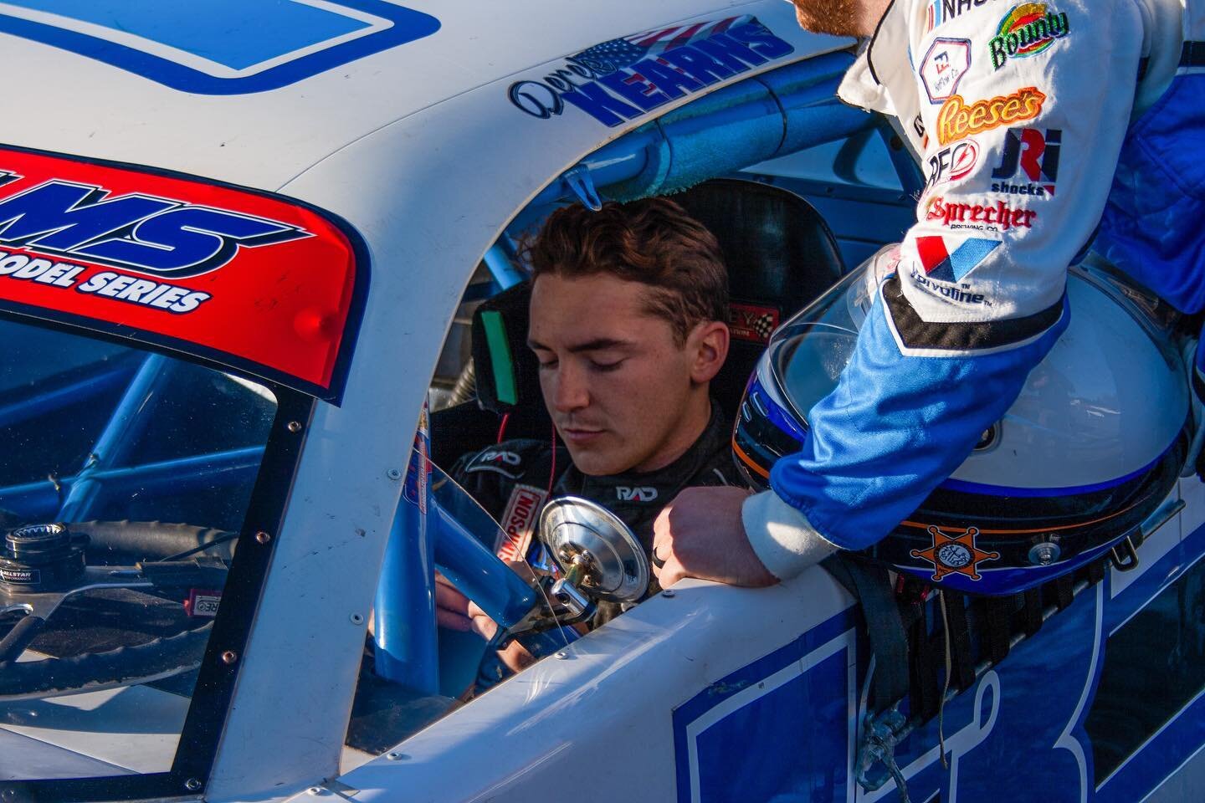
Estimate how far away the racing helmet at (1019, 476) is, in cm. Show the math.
Edge pixels: (735, 418), (1195, 418)
True size ~ 35.9 cm
Apparent size = 1195 - 735 = 460 px
Focal length ~ 5570 px
Depth = focal length * true size / apparent size = 5570 * 35.9 / 460 = 434.7 cm
